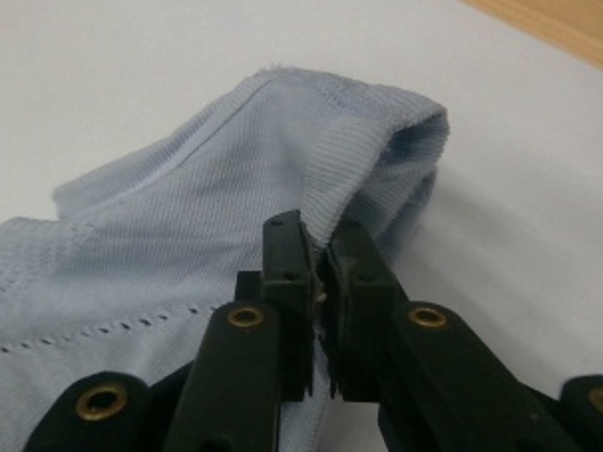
Q: Which of these two is further from the camera: the point at (552, 14), the point at (194, 373)?
A: The point at (552, 14)
Q: What's the z-distance of the point at (70, 124) from the camera in cm?
A: 18.3 cm
Q: Determine the distance from the point at (524, 359) to the point at (552, 14). I need it in cm.
A: 17.0 cm
Q: need distance the point at (70, 124) to the point at (339, 421)
I need it in cm.
A: 16.3 cm
Q: Roughly how far is the point at (426, 343) from the point at (263, 28) in the actual scene in cm?
A: 17.4 cm
Q: Depth reading at the point at (524, 359) in cm?
A: 13.0 cm
